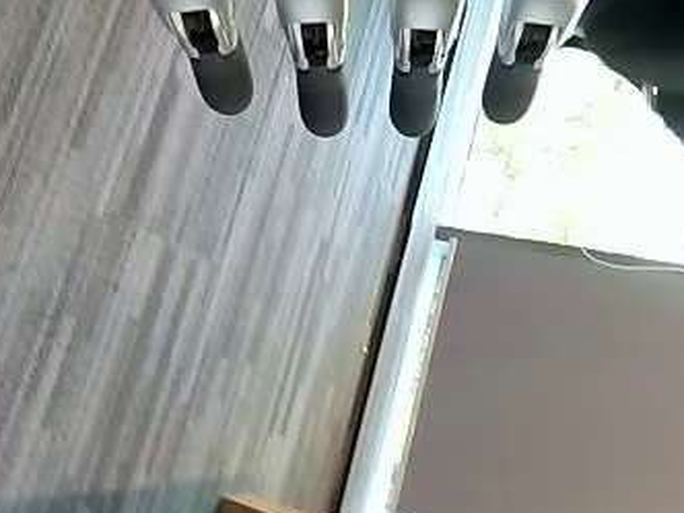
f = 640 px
| camera range to the spot at (x=266, y=262) | 128 centimeters |
| the spot at (x=347, y=446) depth beyond the spot at (x=11, y=507) | 87 centimeters |
| the spot at (x=207, y=229) depth (from camera) | 111 centimeters |
| farther one between the spot at (x=130, y=497) and the spot at (x=200, y=46) | The spot at (x=130, y=497) |
| camera depth of the spot at (x=71, y=64) | 84 centimeters |
| range the spot at (x=130, y=497) to the spot at (x=200, y=46) | 105 centimeters |
| range the spot at (x=71, y=64) to the spot at (x=207, y=229) | 35 centimeters |
